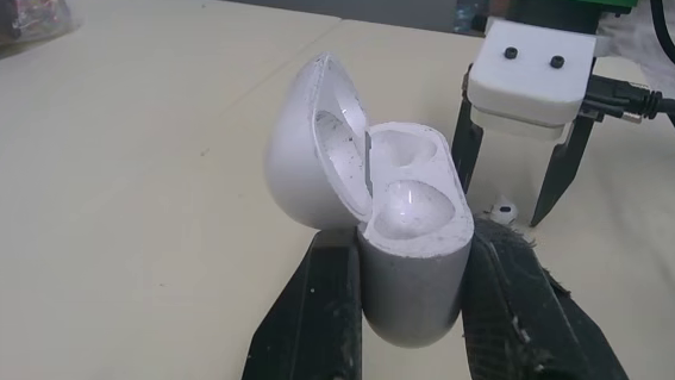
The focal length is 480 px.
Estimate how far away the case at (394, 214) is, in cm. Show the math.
Real span ≈ 4.8 cm
Edge pixels: (293, 83), (458, 297)
Apparent span = √((458 − 293)² + (297 − 83)²) = 270 px
Depth = focal length × real span ÷ apparent span = 480 × 4.8 ÷ 270 = 8.5 cm
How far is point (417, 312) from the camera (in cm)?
8.1
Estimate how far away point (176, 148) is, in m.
0.339
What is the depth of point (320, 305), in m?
0.066
